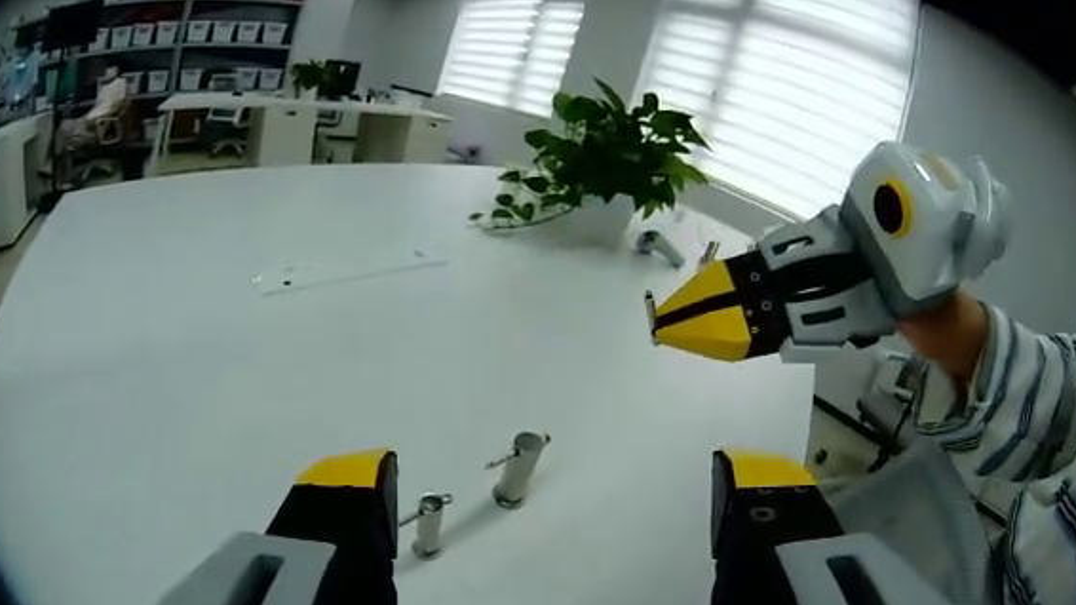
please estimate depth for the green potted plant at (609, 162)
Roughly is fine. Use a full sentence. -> From the look of it, the green potted plant at (609, 162) is 32 inches from the camera.
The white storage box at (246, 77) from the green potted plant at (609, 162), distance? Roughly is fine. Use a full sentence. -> The direct distance between the white storage box at (246, 77) and the green potted plant at (609, 162) works out to 190 inches.
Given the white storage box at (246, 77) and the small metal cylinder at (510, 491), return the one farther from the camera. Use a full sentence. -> Comparing the small metal cylinder at (510, 491) and the white storage box at (246, 77), the more distant object is the white storage box.
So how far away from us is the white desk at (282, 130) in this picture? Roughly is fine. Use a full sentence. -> The z-distance from the camera to the white desk at (282, 130) is 86 inches.
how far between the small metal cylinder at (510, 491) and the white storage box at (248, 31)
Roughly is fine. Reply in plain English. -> Straight-line distance, the small metal cylinder at (510, 491) to the white storage box at (248, 31): 208 inches.
